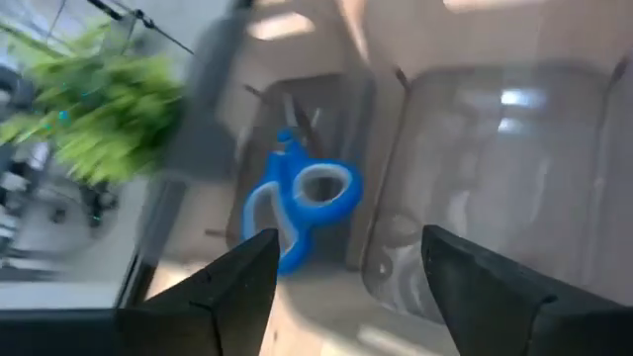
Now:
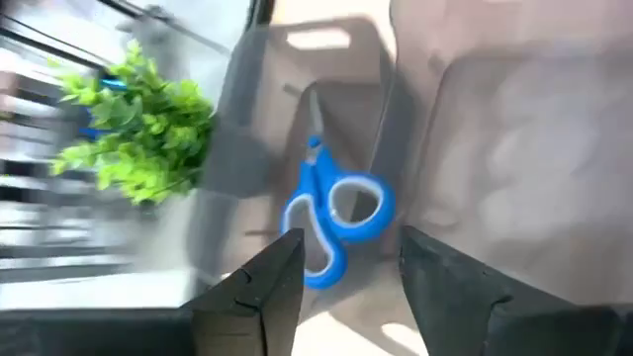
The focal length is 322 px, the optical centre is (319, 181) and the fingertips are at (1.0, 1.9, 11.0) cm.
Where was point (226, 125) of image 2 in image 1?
[191, 112]
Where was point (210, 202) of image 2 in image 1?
[166, 186]
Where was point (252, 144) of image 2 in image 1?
[218, 132]
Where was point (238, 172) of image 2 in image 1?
[202, 159]
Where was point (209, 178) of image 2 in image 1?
[169, 162]
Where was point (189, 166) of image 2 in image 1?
[152, 147]
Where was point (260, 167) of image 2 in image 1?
[224, 157]
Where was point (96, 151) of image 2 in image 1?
[51, 124]
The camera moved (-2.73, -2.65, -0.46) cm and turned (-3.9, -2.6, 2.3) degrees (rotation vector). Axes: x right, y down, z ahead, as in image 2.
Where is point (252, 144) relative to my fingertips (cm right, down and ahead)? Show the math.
Match in image 1: (218, 132)
Lens distortion: small
Without the rotation = (218, 132) rotated by (3.9, 2.6, -2.3) degrees = (230, 114)
Parallax in y = 114 - 144 = -30 px
Pixels from centre = 114 - 181 = -67 px
Depth = (focal length × move down - pixels from centre × move ahead) / parallax = (322 × (-2.65) - (-67) × (-0.46)) / (-30) = (-853.3 - 30.82) / (-30) = -884.12 / (-30) = 29.5 cm
Right of the camera = (x - centre x) × depth / focal length = (252 - 319) × 29.5 / 322 = -6.1 cm
Down from the camera = (y - centre y) × depth / focal length = (144 - 181) × 29.5 / 322 = -3.4 cm
From the fingertips = (right, down, depth) - fingertips = (-6.1, -3.4, 29.5) - (1.0, 1.9, 11.0) = (-7.1, -5.3, 18.5) cm
If I closed now, would that point be between the fingertips? no
